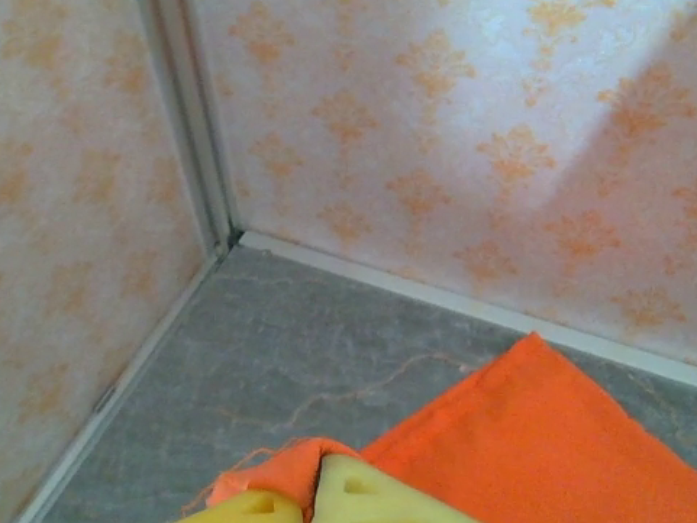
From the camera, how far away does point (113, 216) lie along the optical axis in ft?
1.586

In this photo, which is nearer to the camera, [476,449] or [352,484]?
[352,484]

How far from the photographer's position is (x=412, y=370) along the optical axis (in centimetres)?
51.3

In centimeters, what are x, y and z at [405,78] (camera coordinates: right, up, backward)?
(4.2, 13.9, -44.4)

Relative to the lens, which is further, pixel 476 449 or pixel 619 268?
pixel 619 268

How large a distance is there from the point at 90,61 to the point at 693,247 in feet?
1.554

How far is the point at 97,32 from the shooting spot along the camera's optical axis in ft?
1.339

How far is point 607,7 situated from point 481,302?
0.287m

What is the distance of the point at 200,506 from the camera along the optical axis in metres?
0.430

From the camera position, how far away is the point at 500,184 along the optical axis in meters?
0.481

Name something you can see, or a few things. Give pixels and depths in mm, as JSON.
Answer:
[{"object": "orange shorts", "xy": [287, 471], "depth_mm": 84}, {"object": "corner post", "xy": [178, 91], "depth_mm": 498}]

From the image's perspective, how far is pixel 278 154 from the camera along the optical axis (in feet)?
1.806

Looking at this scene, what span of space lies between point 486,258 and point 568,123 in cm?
15.8

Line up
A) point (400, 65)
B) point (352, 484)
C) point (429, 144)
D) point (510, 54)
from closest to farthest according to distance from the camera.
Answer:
point (352, 484), point (510, 54), point (400, 65), point (429, 144)

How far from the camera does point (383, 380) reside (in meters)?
0.506

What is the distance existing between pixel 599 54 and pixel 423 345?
0.274 metres

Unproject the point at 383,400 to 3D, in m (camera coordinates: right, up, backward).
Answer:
(0.030, -0.120, -0.493)

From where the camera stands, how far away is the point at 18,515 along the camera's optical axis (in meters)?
0.447
